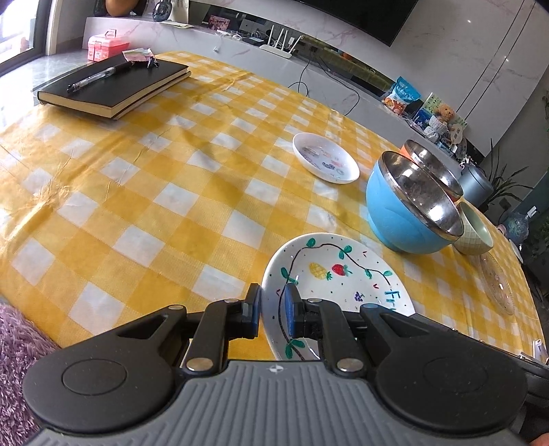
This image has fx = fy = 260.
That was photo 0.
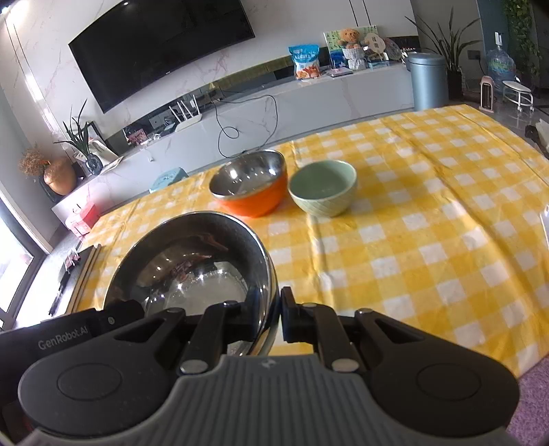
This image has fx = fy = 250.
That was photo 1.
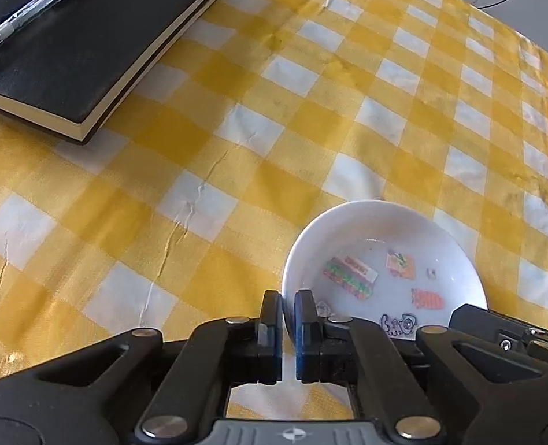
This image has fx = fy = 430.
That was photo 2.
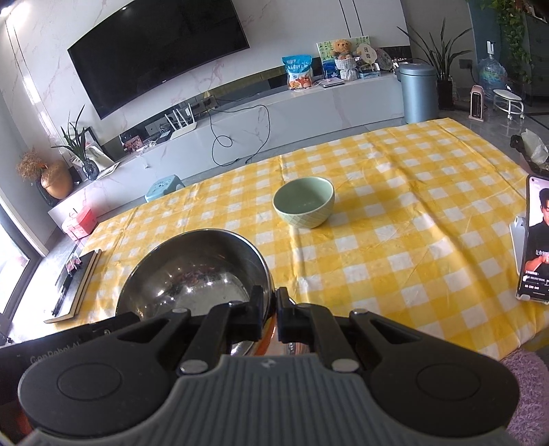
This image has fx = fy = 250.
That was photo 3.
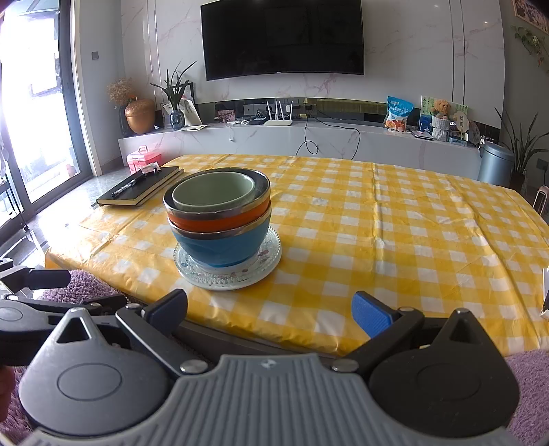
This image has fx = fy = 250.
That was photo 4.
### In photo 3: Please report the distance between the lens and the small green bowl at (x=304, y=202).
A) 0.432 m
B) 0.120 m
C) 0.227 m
A

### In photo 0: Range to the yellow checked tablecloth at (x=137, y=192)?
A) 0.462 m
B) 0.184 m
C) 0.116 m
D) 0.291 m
B

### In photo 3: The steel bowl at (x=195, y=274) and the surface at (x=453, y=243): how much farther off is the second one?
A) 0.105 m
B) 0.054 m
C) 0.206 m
A

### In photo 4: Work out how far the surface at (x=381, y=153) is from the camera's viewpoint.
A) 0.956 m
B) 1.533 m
B

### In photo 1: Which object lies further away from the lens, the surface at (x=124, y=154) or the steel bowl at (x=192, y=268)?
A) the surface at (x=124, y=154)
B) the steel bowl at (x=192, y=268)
A

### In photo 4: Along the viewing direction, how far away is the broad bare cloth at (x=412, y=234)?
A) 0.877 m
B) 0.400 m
B

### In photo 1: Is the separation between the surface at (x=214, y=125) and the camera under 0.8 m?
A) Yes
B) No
B

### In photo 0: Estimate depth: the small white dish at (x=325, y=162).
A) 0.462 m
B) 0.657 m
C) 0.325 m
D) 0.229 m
C

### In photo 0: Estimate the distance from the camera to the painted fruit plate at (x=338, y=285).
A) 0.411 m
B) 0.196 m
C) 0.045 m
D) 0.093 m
B

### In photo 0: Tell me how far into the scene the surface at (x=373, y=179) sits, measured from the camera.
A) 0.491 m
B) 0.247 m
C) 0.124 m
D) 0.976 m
B

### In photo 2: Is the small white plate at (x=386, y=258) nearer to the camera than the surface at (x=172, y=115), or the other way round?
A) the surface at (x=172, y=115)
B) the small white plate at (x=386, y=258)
B

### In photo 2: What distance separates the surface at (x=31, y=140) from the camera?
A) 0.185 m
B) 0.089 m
A

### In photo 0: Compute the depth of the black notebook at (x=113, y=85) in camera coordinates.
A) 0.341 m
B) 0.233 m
B

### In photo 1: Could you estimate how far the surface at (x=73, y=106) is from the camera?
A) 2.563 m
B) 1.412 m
B

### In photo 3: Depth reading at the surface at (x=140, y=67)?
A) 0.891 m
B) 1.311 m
B

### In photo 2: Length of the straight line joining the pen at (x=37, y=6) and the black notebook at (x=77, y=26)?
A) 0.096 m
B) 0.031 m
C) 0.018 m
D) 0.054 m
B

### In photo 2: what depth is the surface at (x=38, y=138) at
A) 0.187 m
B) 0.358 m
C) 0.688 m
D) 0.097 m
A

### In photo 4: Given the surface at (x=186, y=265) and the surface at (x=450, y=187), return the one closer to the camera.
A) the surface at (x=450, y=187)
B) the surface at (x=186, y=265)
B

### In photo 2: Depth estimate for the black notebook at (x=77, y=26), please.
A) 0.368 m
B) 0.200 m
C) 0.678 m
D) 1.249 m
B

